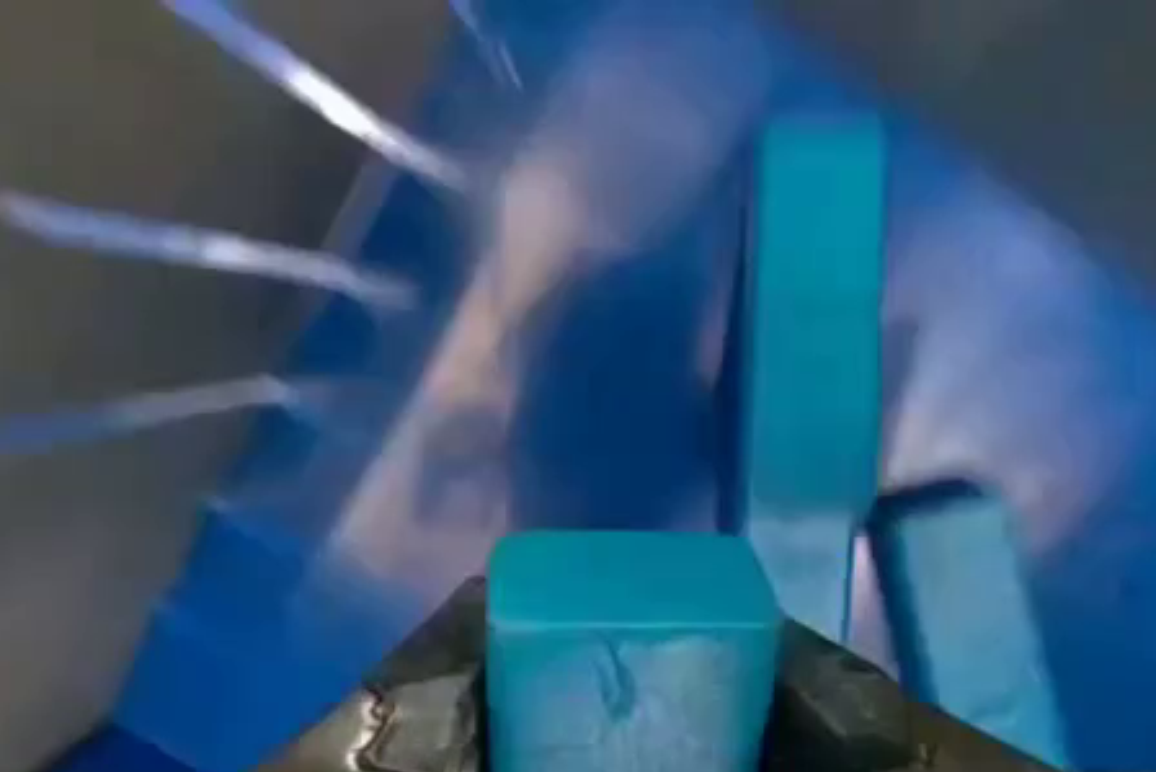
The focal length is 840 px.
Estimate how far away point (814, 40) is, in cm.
18.4
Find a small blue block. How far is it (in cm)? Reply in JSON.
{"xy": [966, 636], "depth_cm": 18.2}
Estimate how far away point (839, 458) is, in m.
0.141
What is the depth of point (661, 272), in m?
0.194
